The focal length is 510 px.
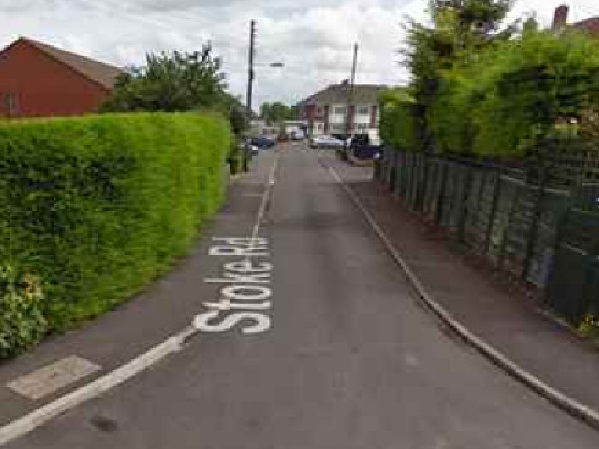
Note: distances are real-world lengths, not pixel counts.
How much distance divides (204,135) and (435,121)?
6041 millimetres

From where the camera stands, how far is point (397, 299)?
344 inches

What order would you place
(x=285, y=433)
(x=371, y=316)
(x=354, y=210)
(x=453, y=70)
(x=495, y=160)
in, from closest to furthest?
(x=285, y=433) < (x=371, y=316) < (x=495, y=160) < (x=453, y=70) < (x=354, y=210)

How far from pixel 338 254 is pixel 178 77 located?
36.7 feet

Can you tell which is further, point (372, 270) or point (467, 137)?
point (467, 137)

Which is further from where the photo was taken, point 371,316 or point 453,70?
point 453,70

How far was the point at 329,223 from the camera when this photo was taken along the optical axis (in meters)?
15.4

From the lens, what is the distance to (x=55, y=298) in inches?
242

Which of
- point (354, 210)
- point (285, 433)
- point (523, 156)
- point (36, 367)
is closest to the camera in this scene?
point (285, 433)

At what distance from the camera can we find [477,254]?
11.5m

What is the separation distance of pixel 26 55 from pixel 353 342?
39.3 meters

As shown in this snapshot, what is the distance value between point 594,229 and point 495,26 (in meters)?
15.9

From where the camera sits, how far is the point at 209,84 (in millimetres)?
19913

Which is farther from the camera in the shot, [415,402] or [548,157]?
[548,157]

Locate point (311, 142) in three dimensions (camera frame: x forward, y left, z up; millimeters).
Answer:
(58597, -738, 8730)

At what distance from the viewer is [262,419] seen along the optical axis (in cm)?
470

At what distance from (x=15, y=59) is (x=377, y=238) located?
35309mm

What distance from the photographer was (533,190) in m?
9.22

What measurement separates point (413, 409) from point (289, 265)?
5.75m

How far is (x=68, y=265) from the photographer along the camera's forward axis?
6306 mm

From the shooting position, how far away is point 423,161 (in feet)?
54.9

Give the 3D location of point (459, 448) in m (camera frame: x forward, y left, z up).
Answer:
(4.51, -1.33, -1.94)

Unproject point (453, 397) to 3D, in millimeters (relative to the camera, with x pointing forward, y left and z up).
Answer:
(5449, -1536, -1805)
